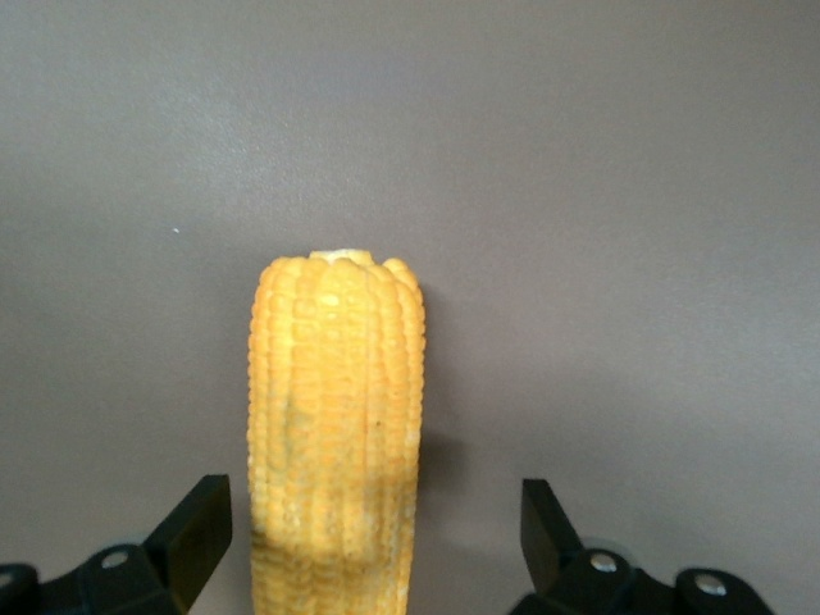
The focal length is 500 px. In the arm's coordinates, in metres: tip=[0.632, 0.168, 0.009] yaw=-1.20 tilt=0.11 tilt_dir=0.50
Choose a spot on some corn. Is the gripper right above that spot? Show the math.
Corn: pixel (337, 323)
Where the gripper would land: (380, 489)
Gap right in the picture ≈ -0.008 m
Gap up in the picture ≈ 0.057 m
Picture right, in the arm's axes = (cos(yaw), sin(yaw)) = (cos(-1.20), sin(-1.20)) = (0.362, -0.932)
Picture up, in the arm's axes = (-sin(yaw), cos(yaw)) = (0.932, 0.362)
Move = gap right × picture right + gap up × picture up = -0.008 × (0.362, -0.932) + 0.057 × (0.932, 0.362) = (0.050, 0.028) m
Target = tip + move = (0.632, 0.168) + (0.050, 0.028) = (0.682, 0.196) m
Length of the move = √(0.050² + 0.028²) = 0.057 m
Lined up (within 0.02 m)? 0.057 ≥ 0.02, so no
